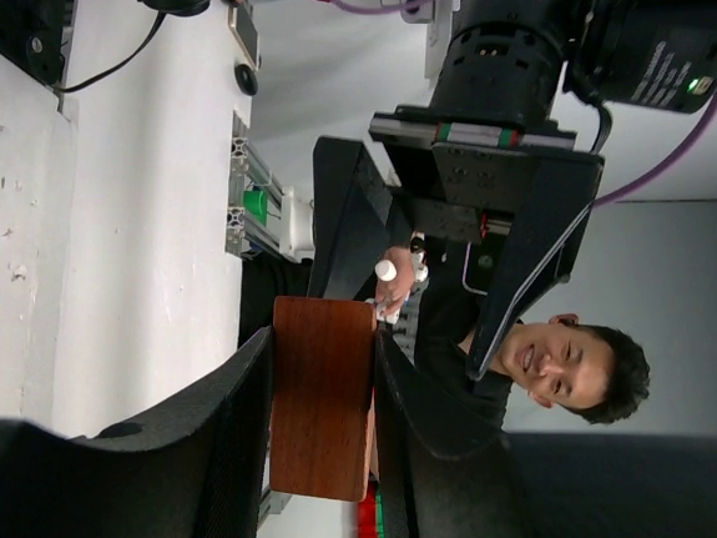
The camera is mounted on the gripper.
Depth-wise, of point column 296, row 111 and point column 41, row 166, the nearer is point column 41, row 166.
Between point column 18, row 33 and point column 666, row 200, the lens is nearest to point column 18, row 33.
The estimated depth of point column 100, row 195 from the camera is 0.467 meters.
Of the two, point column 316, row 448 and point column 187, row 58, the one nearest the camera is point column 316, row 448.
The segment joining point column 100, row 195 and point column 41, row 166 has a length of 0.107 meters.
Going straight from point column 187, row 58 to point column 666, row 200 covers 2.026 meters.
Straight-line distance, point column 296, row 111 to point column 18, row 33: 1.029 meters.
